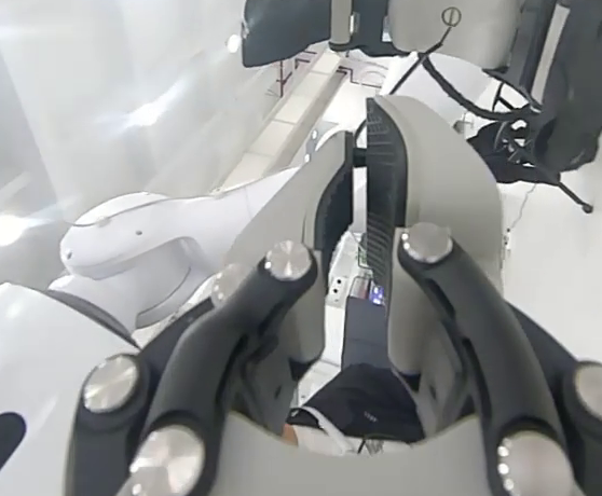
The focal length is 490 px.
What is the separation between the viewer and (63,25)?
403.4 cm

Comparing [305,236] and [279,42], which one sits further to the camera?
[279,42]

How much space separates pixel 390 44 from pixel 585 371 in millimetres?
172

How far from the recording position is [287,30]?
180mm

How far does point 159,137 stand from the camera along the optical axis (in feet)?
17.465

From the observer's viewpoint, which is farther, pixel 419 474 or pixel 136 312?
pixel 136 312

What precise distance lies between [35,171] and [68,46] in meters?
1.126

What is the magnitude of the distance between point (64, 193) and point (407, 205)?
509.8 centimetres

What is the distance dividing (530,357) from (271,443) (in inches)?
1.50

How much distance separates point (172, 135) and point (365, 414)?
4.825m

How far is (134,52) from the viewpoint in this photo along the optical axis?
15.214ft

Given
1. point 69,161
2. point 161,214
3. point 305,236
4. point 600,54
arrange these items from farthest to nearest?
point 69,161, point 161,214, point 600,54, point 305,236

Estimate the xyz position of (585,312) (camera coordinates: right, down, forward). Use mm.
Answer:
(1520, 325, 2552)

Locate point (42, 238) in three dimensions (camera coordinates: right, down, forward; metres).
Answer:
(-2.273, -0.162, 4.688)

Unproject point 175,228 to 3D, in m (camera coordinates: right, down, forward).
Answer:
(-0.135, -0.029, 0.558)

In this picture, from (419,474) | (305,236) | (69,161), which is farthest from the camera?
(69,161)

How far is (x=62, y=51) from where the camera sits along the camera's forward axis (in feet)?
13.538

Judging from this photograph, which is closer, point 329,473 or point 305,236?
point 329,473

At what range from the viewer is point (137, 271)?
0.555 m

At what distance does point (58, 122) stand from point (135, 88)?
32.57 inches

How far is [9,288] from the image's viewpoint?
488 millimetres

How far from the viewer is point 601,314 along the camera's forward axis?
233.8cm

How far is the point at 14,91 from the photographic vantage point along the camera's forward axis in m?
3.993
